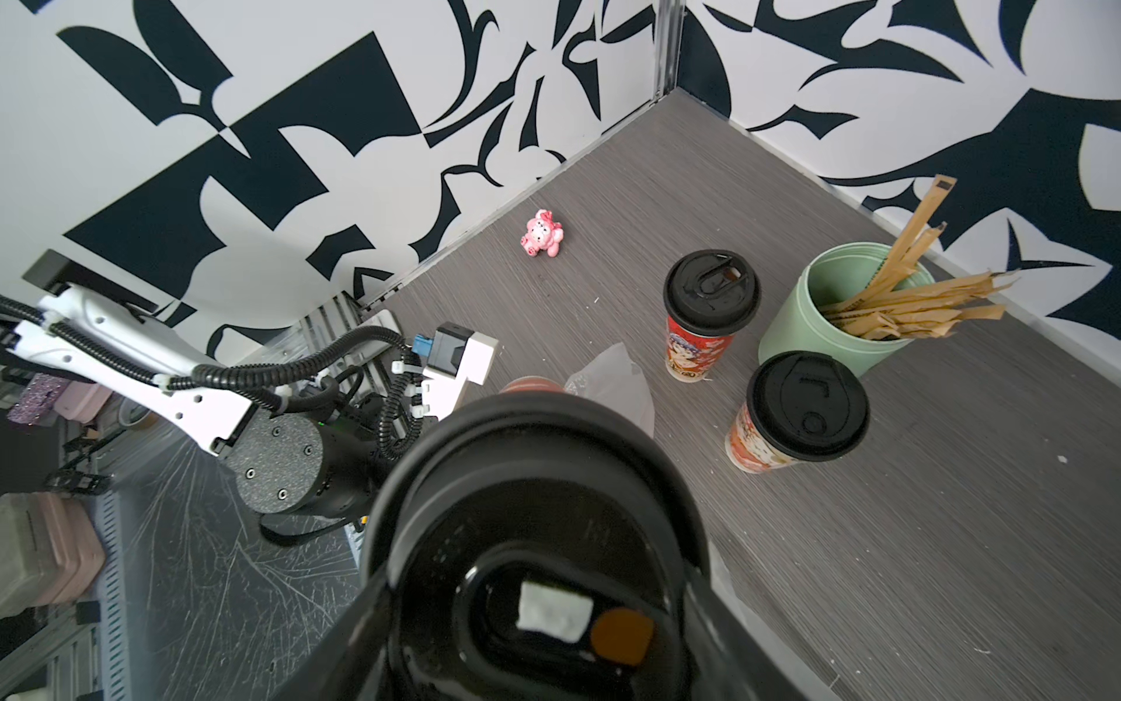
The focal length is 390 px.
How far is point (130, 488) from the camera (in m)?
0.65
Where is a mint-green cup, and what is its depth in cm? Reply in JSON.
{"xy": [838, 273], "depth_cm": 41.9}
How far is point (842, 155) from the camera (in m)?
0.58
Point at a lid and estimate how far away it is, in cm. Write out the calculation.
Location: (807, 400)
Edges: (781, 450), (835, 360)
Size in pixels = sqrt((835 - 781)^2 + (450 - 360)^2) = 105 px
Actual size: about 8.2 cm
Depth = focal length * actual size / size in pixels = 390 * 8.2 / 105 = 30.5 cm
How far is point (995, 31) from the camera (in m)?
0.40
